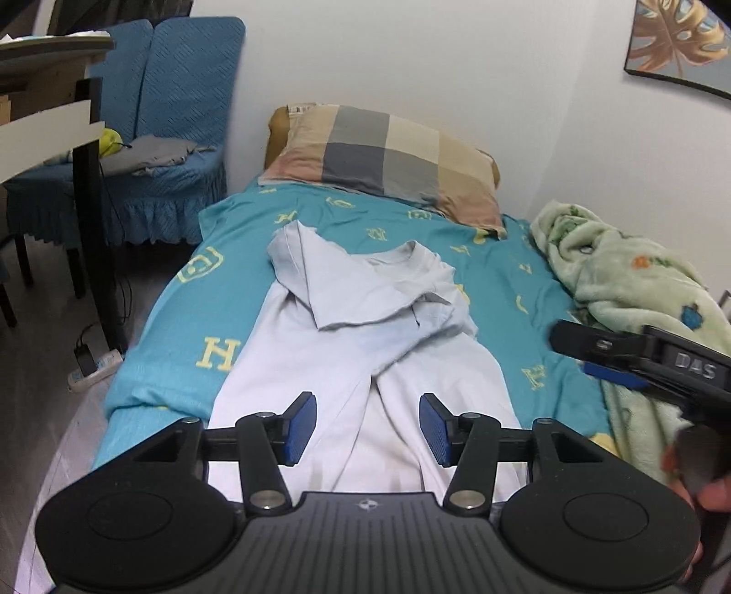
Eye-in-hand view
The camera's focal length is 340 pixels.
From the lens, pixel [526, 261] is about 810 millimeters away.
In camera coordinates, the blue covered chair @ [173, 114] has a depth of 917 millimeters.
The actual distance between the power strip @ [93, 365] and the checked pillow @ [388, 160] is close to 989 millimeters.
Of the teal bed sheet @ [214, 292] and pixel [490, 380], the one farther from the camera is the teal bed sheet @ [214, 292].
